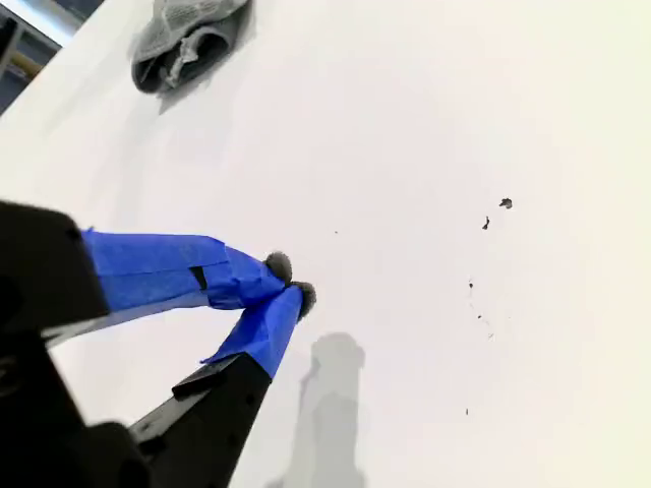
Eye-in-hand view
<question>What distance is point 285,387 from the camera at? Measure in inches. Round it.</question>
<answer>6 in</answer>
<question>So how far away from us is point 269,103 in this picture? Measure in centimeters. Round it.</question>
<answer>25 cm</answer>
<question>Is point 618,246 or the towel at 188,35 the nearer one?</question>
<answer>point 618,246</answer>
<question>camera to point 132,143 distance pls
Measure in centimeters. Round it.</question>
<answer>34 cm</answer>
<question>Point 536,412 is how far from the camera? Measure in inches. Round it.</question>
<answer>4 in</answer>
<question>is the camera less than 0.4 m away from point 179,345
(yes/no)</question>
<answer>yes</answer>
